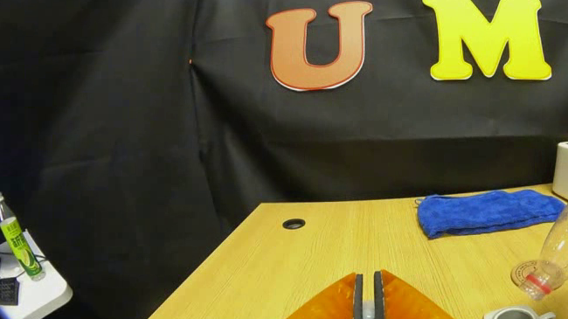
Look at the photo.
How far does the camera sit from the spot at pixel (139, 96)?
68 centimeters
So is the spot at pixel (427, 290) further from the camera than 20 centimeters, would you say?
Yes
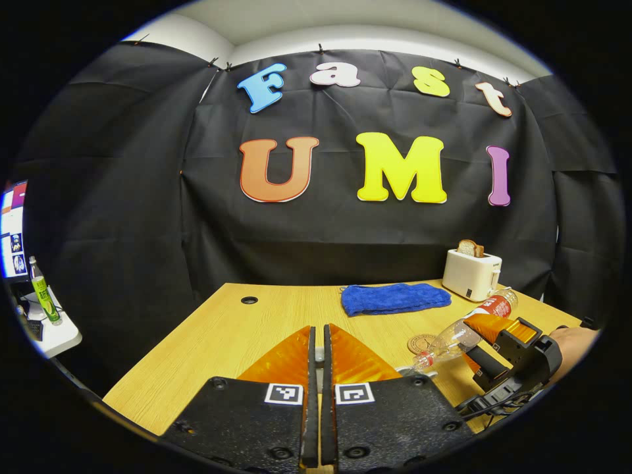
How far does the camera sit from the spot at pixel (315, 320)?
49 centimeters
So is the spot at pixel (499, 266) further from the camera than 20 centimeters, would you say?
Yes
